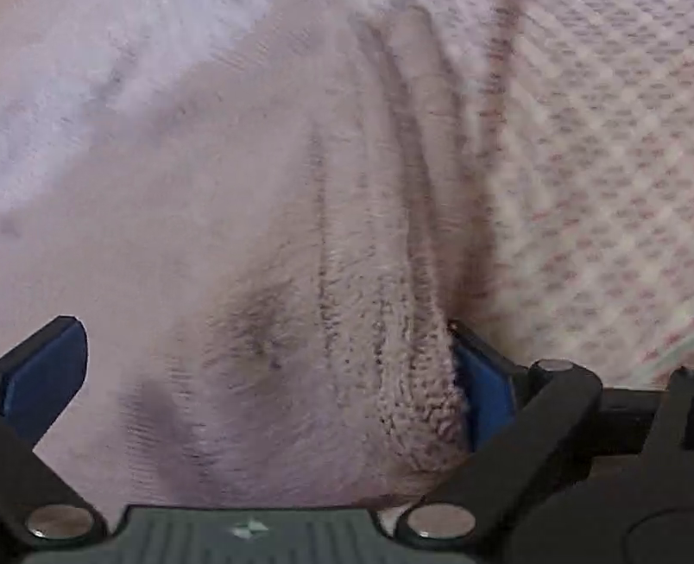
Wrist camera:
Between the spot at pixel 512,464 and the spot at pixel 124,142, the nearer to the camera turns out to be the spot at pixel 512,464.
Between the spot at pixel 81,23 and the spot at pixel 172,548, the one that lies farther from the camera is the spot at pixel 81,23.
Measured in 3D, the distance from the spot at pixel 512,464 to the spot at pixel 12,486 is 5.7 cm.
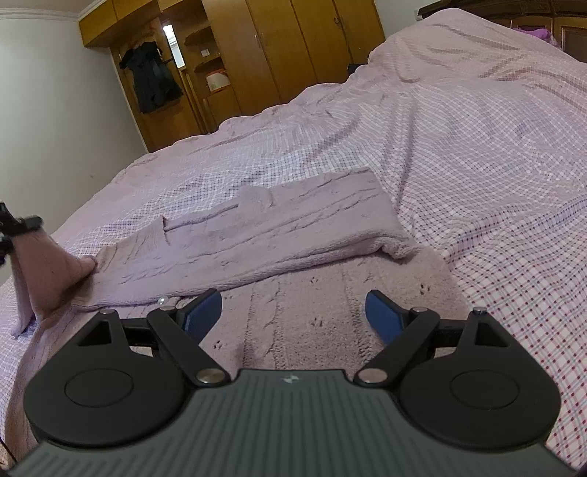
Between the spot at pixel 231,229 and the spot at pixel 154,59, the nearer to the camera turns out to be the spot at pixel 231,229.
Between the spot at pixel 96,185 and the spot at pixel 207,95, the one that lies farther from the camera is the spot at pixel 207,95.
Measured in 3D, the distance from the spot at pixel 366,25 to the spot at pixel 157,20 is 240.1 cm.
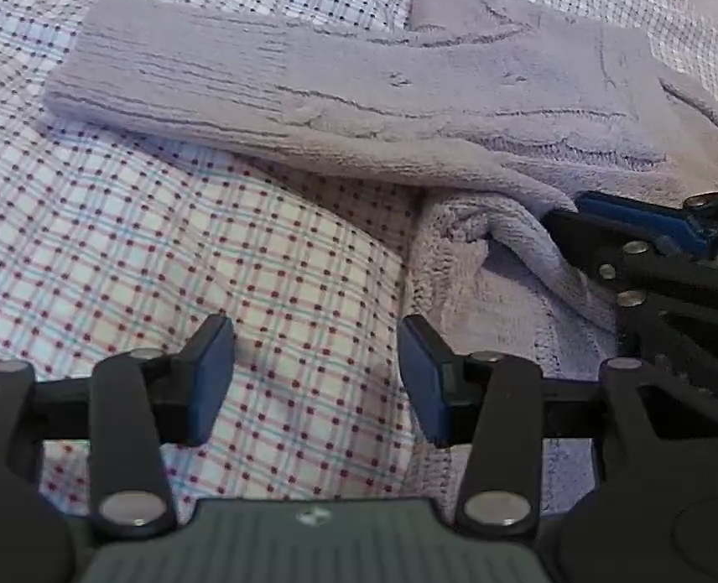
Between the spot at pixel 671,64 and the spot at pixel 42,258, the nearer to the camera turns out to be the spot at pixel 42,258.
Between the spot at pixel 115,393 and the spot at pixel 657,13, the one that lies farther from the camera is the spot at pixel 657,13.
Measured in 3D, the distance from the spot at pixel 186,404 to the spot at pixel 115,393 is 1.3 cm.
